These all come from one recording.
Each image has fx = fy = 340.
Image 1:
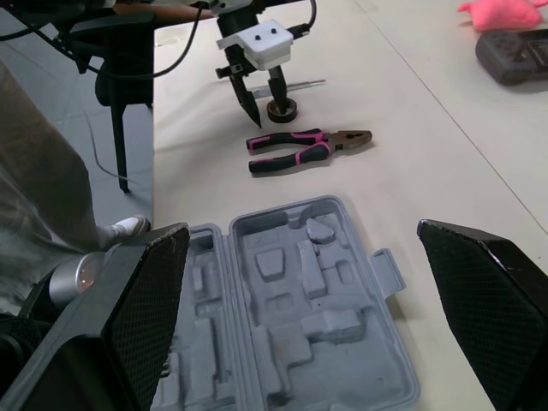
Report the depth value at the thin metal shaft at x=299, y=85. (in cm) 49 cm
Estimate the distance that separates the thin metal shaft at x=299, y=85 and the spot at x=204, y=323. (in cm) 36 cm
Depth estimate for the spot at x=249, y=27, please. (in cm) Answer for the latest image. 38 cm
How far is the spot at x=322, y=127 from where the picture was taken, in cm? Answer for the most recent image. 44 cm
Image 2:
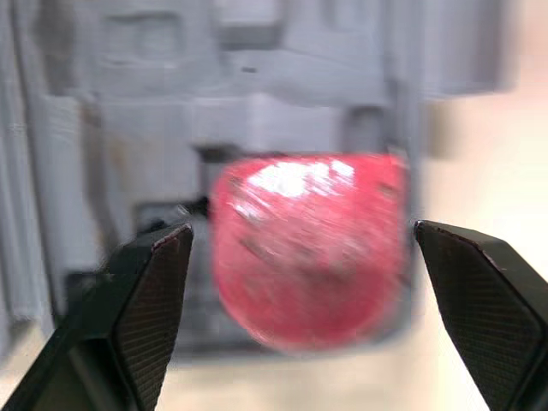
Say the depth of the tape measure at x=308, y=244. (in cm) 9 cm
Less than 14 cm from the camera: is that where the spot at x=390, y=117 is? yes
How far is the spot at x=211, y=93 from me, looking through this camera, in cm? 11 cm
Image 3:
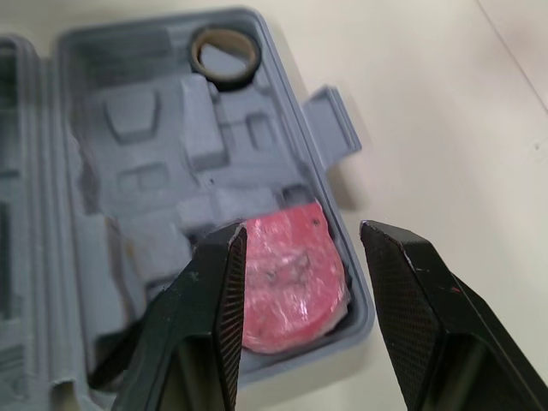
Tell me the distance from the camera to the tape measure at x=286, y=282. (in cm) 14 cm
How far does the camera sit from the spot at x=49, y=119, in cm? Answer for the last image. 16 cm
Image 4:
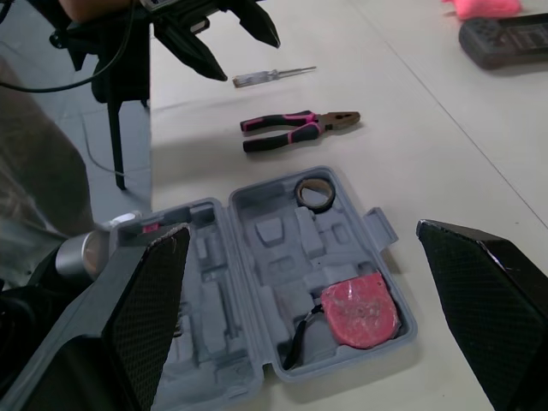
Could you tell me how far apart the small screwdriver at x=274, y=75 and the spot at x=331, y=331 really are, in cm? 38 cm
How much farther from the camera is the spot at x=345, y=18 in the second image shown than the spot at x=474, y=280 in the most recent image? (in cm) 3 cm
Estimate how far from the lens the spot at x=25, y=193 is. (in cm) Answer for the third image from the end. 10 cm
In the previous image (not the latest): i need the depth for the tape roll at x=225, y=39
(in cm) 20 cm
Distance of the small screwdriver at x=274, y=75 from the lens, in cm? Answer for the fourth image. 51 cm
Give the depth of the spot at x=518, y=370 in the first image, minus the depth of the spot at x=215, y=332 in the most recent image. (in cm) -22 cm
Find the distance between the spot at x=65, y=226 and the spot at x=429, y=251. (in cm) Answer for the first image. 91 cm
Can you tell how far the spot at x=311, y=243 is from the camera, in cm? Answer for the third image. 15 cm
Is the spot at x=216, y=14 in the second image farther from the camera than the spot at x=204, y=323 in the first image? no
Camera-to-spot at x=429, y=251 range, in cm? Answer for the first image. 10 cm
